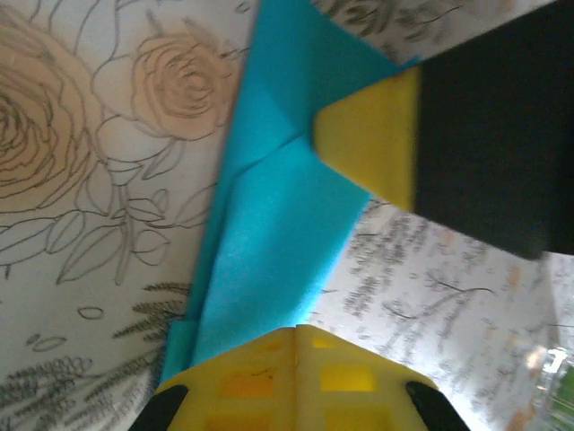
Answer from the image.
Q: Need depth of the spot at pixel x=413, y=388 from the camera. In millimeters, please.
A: It's roughly 61 mm from the lens.
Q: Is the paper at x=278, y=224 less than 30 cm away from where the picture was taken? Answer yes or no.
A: yes
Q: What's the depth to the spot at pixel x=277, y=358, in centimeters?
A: It's 7.3 cm away.
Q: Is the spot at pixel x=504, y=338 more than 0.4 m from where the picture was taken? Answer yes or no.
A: no
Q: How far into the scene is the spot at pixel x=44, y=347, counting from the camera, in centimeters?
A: 8.0 cm from the camera.
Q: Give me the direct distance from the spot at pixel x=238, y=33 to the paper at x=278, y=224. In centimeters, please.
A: 5.6 cm or so.
